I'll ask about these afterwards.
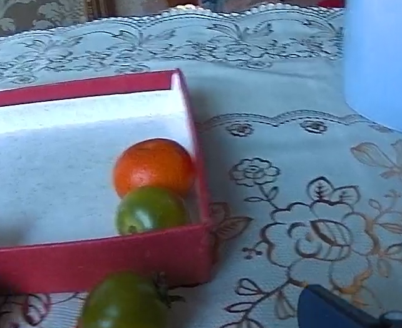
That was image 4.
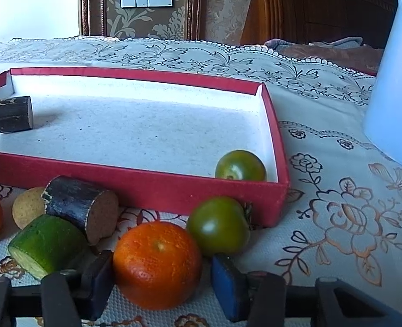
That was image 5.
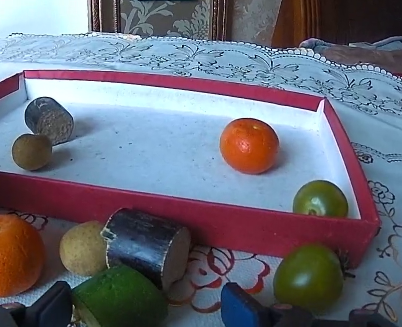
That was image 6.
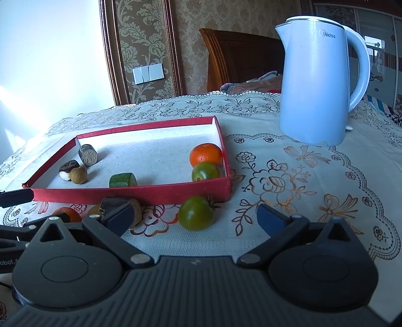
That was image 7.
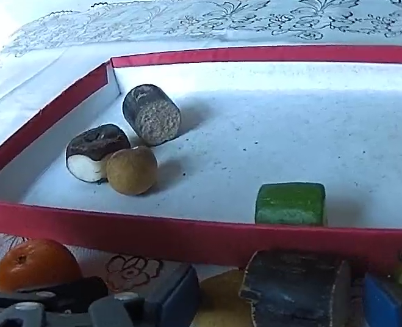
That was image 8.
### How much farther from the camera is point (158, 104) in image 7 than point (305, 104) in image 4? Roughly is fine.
9 inches

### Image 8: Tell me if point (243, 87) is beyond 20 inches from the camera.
no

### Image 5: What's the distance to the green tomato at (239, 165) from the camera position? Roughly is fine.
8 inches

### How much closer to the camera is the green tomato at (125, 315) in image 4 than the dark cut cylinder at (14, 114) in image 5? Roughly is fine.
4 inches

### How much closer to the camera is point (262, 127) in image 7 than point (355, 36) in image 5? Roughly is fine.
43 inches

